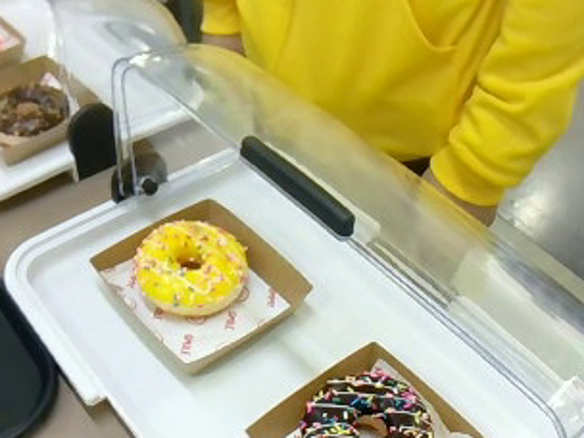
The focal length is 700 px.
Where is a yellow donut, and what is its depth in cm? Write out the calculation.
Position in the image: (189, 262)
Edge pixels: (135, 268), (246, 268)
Size in the image = 246 - 135 = 111 px
Physical size ≈ 9.3 cm
Depth = focal length × physical size / size in the image = 700 × 9.3 / 111 = 58.6 cm
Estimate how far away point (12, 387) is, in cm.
56.5
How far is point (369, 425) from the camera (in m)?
0.479
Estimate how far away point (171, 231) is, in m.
0.604
